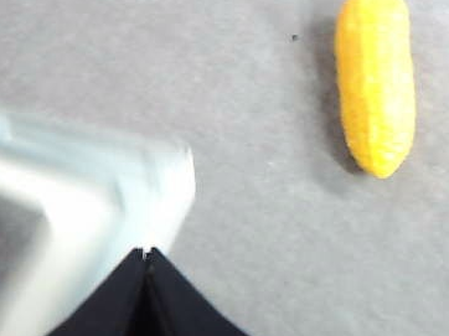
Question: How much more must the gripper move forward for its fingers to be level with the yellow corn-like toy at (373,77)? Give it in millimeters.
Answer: Along the gripper's pointing direction, the yellow corn-like toy at (373,77) lies ahead of the fingertips by 230 millimeters.

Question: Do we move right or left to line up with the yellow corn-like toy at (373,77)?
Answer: To bring the tool in line with the yellow corn-like toy at (373,77), nudge it right.

